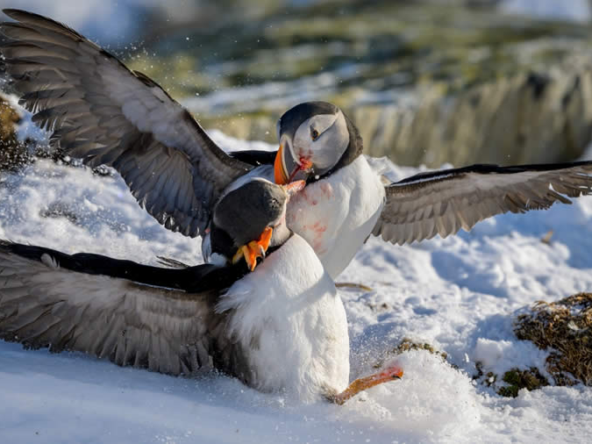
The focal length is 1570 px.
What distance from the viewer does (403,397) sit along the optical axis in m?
7.03

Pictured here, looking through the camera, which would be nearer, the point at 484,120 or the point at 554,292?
the point at 554,292

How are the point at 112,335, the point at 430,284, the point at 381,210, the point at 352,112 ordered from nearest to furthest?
the point at 112,335, the point at 381,210, the point at 430,284, the point at 352,112

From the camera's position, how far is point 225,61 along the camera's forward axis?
2662 centimetres

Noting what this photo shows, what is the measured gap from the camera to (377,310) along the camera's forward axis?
31.6 ft

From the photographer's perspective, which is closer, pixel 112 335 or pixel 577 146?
pixel 112 335

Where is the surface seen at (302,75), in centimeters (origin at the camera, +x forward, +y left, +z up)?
(2391, -9, 223)

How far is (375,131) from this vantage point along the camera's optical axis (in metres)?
20.5

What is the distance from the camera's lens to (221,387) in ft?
21.8

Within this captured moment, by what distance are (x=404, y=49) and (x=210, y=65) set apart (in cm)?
339

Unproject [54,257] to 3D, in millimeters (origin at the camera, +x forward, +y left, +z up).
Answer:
(6159, 948, -140)

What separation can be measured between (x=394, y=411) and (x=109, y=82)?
7.76 feet

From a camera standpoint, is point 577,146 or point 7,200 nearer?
point 7,200

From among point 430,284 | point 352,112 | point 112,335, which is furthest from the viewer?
point 352,112

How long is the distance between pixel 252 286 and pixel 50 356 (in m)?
0.90

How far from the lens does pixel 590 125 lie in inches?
1000

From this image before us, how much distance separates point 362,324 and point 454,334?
54cm

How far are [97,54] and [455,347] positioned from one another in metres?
2.68

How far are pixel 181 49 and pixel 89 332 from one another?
22898 millimetres

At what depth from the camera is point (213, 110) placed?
1973 cm

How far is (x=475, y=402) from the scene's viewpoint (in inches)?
299

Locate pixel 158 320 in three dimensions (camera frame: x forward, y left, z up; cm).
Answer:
(655, 58, -41)

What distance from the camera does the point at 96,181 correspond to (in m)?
11.6
